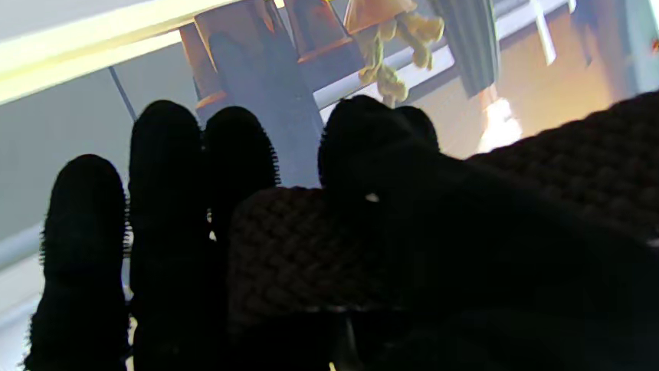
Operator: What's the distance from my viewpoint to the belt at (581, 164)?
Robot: 2.9 inches.
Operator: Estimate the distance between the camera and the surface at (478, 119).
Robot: 23.7 inches.
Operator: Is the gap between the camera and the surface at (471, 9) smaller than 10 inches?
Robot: No.
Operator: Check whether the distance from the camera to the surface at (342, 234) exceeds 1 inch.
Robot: Yes.
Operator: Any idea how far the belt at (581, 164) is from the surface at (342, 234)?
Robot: 1.6 inches.
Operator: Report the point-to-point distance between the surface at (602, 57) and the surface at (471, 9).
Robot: 16.2 inches.
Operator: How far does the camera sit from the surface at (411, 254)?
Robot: 2.5 inches.
